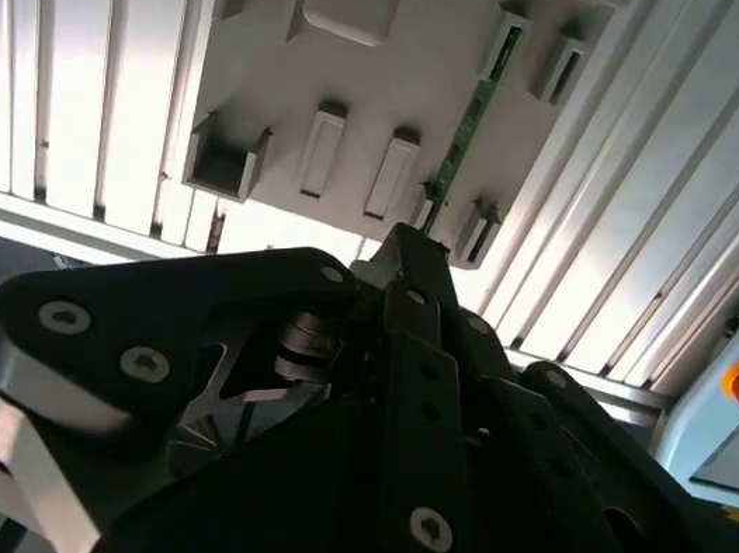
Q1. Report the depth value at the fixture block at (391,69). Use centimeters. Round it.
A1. About 32 centimeters

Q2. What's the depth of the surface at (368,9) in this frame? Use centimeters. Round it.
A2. About 18 centimeters

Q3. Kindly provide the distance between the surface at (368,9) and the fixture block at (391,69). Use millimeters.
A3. About 144 millimeters

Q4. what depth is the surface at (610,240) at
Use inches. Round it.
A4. About 15 inches

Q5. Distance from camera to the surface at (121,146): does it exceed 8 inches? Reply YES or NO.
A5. YES

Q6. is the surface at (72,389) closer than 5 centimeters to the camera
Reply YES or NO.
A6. NO

